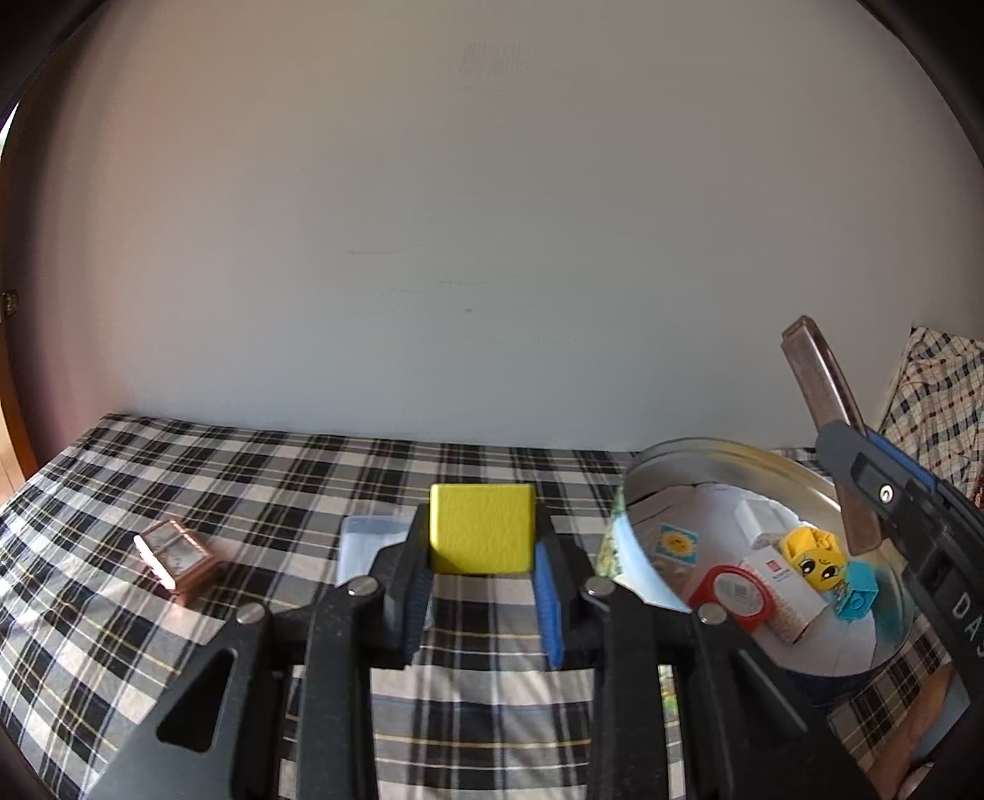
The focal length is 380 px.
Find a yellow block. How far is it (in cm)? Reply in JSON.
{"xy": [483, 526], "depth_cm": 9.5}
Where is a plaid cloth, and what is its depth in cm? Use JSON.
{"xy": [312, 482], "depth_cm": 29.9}
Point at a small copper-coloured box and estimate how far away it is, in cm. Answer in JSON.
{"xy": [172, 551], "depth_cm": 17.4}
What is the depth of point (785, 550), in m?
0.210
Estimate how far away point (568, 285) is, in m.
0.330
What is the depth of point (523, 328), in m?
0.346
